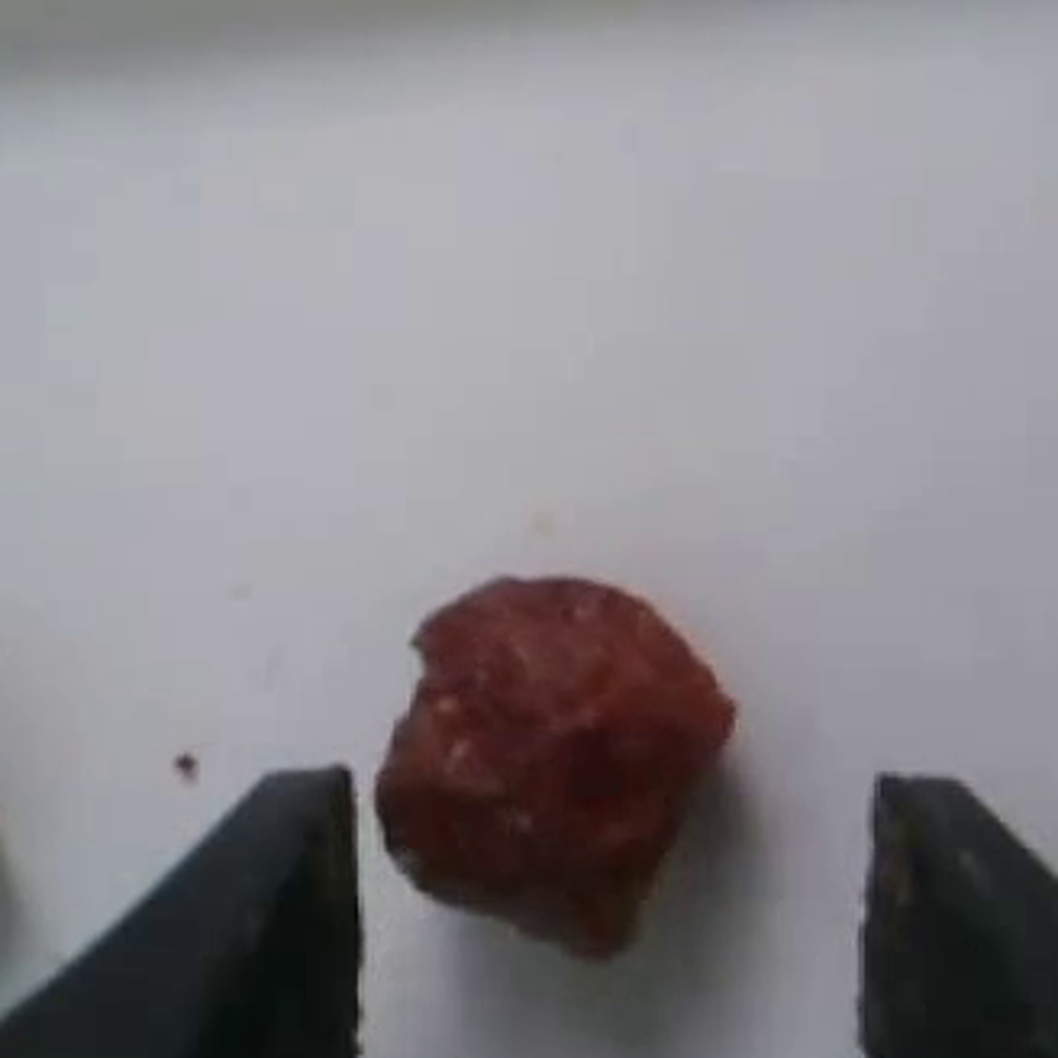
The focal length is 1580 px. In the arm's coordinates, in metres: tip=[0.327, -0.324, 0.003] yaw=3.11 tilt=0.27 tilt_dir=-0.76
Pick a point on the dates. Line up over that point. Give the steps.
Dates: pixel (546, 756)
Where the gripper would land: (629, 889)
Offset right in the image ≈ -0.006 m
Offset up in the image ≈ 0.011 m
Image right, in the arm's axes = (cos(yaw), sin(yaw)) = (cos(3.11), sin(3.11)) = (-1.000, 0.032)
Image up, in the arm's axes = (-sin(yaw), cos(yaw)) = (-0.032, -1.000)
Move = offset right × image right + offset up × image up = -0.006 × (-1.000, 0.032) + 0.011 × (-0.032, -1.000) = (0.006, -0.011) m
New position = tip + move = (0.327, -0.324) + (0.006, -0.011) = (0.333, -0.335) m
Distance to move = √(0.006² + (-0.011)²) = 0.013 m
Already lined up (within 0.02 m)? 0.013 < 0.02, so yes
